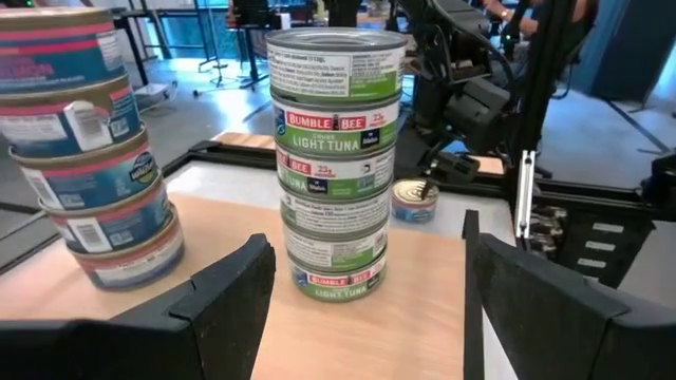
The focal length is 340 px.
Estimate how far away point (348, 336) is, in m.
0.247
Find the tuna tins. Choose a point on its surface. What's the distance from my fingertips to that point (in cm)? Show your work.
Where the fingertips would meet: pixel (373, 253), depth ≈ 11.0 cm
Tuna tins: pixel (335, 170), depth ≈ 21.0 cm
Ahead = object depth - fingertip depth = 21.0 - 11.0 = 10.0 cm
Right of the fingertips ≈ -1.4 cm
Down from the fingertips ≈ -3.3 cm
Distance = sqrt(ahead^2 + right^2 + down^2) = sqrt(10.0^2 + (-1.4)^2 + (-3.3)^2) = 10.6 cm
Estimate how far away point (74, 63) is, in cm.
20.4
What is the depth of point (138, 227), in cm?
26.8
